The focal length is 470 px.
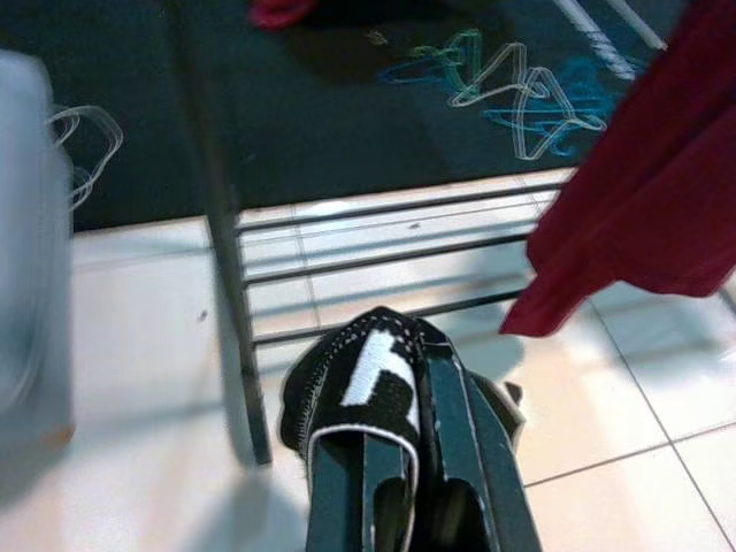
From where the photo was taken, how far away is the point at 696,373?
82.0 cm

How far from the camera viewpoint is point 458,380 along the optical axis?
78mm

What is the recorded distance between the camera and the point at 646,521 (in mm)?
681

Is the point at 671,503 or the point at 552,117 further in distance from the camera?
the point at 552,117

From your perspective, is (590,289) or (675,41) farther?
(590,289)

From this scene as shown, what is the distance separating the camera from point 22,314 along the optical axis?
17.21 inches

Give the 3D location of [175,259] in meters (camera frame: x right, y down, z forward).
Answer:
(-0.348, -0.025, 0.829)

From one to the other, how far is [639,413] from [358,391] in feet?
2.80

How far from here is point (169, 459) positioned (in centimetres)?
65.2

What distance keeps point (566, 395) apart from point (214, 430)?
557mm

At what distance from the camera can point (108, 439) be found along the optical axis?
0.66 m

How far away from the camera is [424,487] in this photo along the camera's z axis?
0.07m

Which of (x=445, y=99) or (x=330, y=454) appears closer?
(x=330, y=454)

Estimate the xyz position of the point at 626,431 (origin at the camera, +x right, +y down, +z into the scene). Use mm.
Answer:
(411, 256, 749)

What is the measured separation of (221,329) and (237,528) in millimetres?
295

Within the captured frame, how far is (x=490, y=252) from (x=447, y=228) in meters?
0.10

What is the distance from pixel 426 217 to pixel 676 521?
0.64m

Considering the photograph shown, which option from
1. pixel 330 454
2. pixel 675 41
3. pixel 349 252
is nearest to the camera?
pixel 330 454

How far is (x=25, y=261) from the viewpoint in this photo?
1.543ft

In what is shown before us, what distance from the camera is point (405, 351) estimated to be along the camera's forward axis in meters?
0.08

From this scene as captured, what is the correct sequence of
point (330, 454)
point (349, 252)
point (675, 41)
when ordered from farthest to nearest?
point (349, 252)
point (675, 41)
point (330, 454)

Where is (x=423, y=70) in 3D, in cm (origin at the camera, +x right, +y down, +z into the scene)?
(13.1, -50.7, 116.8)

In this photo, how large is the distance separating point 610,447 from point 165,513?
66.1 cm
